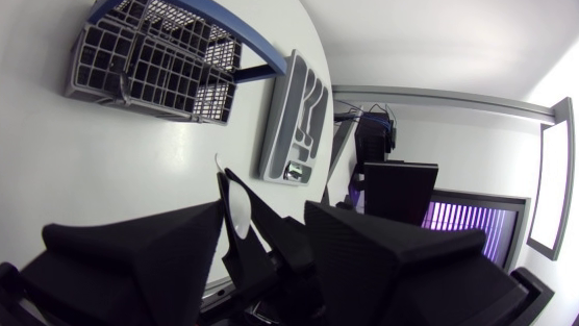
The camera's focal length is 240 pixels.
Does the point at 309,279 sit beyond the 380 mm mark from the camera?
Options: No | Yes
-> No
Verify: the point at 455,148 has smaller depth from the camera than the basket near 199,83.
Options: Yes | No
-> No
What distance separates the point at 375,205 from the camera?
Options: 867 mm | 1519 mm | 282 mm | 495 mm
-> 1519 mm
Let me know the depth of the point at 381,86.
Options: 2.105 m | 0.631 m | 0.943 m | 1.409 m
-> 0.943 m
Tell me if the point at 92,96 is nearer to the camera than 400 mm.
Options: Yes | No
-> Yes
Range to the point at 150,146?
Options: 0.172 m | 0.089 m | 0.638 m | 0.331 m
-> 0.331 m
